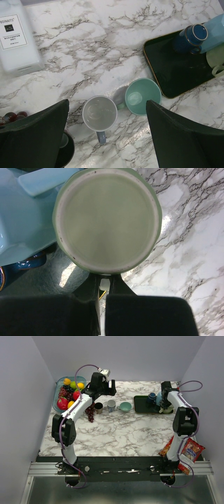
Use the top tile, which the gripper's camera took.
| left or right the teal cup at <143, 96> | Right. |
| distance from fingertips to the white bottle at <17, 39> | 26.9 centimeters. |
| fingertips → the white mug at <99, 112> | 18.8 centimeters. |
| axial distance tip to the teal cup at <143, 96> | 13.6 centimeters. |
